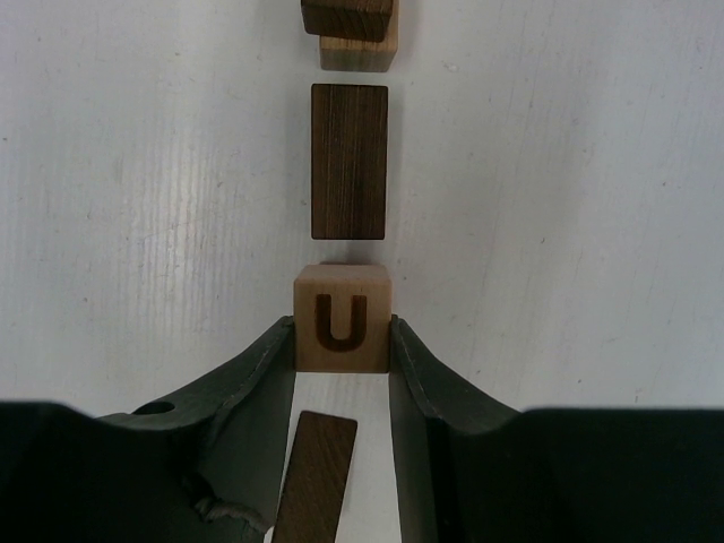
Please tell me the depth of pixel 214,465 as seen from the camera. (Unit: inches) Looks like 2.6 in.
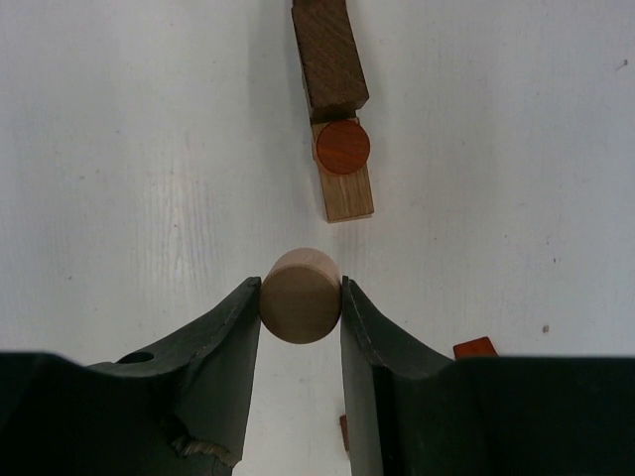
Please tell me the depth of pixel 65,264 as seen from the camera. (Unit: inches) Looks like 11.0 in.
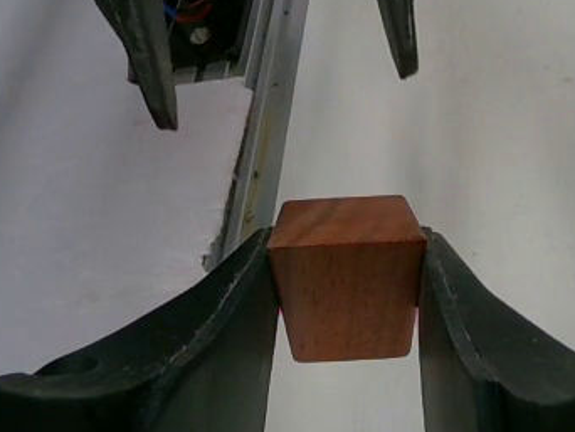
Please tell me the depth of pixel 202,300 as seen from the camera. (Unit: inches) Looks like 4.1 in.
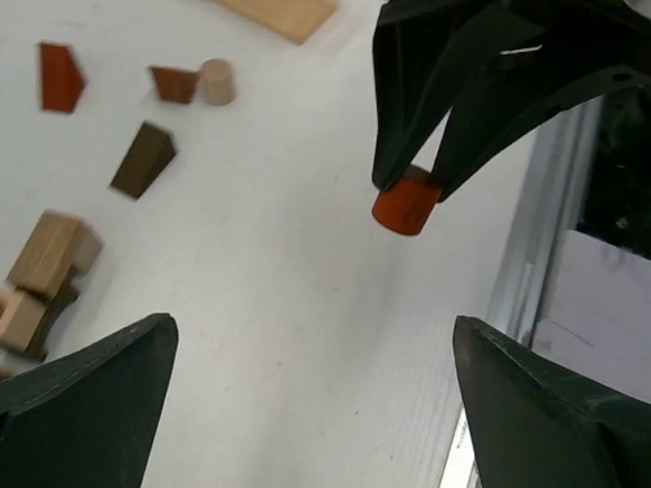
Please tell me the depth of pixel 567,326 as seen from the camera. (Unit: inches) Looks like 15.5 in.
